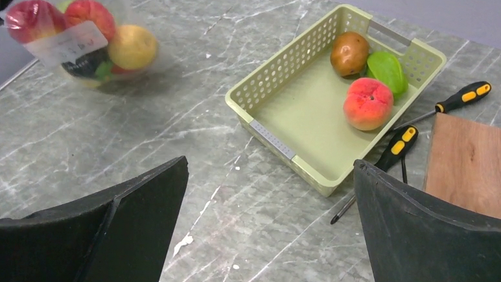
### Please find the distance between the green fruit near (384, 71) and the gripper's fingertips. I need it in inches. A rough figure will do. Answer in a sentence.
From the fingertips, the distance to the green fruit near (384, 71) comes to 15 inches.

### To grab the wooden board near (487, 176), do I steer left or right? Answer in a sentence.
For alignment with the wooden board near (487, 176), the direction of travel is right.

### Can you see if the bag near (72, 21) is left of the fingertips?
yes

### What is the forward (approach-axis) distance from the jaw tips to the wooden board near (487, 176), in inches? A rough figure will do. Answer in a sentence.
Counting only the direction the gripper points, the wooden board near (487, 176) is ahead of the jaw tips by 5 inches.

